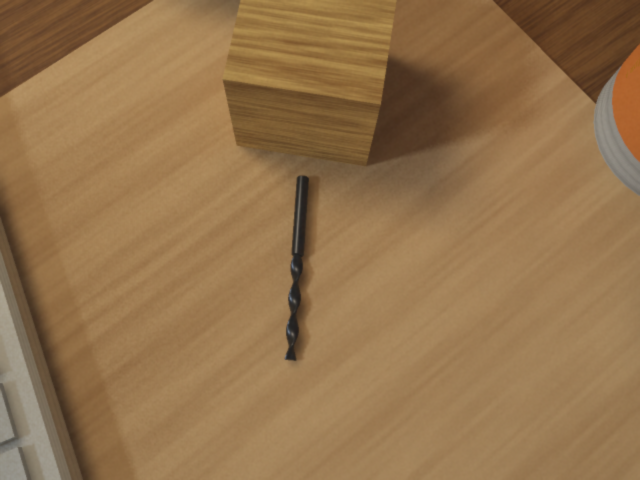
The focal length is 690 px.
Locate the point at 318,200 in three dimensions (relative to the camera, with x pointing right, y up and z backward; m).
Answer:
(-0.001, 0.013, -0.230)

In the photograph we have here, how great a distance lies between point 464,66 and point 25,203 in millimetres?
158

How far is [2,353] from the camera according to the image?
0.652 feet

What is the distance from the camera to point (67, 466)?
0.632 feet

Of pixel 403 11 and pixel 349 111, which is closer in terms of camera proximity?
pixel 349 111

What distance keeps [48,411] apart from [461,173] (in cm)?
15.0

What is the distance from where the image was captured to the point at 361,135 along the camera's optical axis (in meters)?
0.211

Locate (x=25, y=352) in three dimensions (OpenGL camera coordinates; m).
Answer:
(-0.086, -0.033, -0.200)

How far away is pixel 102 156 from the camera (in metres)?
0.232

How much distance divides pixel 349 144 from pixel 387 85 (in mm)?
37

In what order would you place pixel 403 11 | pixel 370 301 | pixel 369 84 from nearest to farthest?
pixel 369 84 → pixel 370 301 → pixel 403 11

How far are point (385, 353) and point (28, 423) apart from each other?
106mm

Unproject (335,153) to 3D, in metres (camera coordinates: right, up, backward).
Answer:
(0.005, 0.029, -0.227)

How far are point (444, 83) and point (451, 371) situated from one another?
10.1 centimetres

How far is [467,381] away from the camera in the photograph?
214 mm

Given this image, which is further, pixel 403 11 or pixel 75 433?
pixel 403 11

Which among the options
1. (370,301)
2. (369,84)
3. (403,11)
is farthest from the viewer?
(403,11)

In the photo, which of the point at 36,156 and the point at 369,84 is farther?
the point at 36,156

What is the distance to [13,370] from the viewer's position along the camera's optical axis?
7.78 inches

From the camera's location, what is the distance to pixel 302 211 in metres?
0.224

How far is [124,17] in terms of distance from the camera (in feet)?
0.819

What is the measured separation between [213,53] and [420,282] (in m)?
0.109

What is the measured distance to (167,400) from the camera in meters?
0.210
